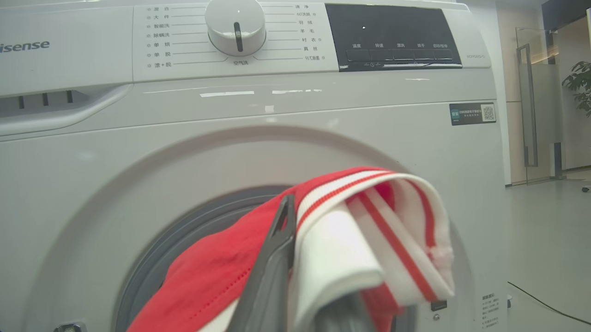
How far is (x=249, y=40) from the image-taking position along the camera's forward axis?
0.193m

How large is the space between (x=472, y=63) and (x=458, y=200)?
14.8 cm

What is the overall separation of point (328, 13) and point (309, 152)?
140 millimetres

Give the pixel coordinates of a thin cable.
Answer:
(545, 305)

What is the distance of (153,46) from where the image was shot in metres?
0.193

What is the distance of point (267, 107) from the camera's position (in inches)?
8.09

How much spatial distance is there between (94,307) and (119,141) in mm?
154

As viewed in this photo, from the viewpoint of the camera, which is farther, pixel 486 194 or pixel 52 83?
pixel 486 194

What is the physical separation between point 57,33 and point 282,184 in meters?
0.239

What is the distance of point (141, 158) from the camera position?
0.634 ft

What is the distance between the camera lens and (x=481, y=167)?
0.237 meters

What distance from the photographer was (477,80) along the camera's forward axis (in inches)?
9.24

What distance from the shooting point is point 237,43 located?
0.628 ft

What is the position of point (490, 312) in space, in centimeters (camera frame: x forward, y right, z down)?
(24.5, 22.4, 16.8)

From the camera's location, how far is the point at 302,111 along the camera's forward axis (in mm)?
210

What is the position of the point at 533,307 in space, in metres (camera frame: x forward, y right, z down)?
(0.777, 0.888, 0.530)

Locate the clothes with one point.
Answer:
(369, 230)
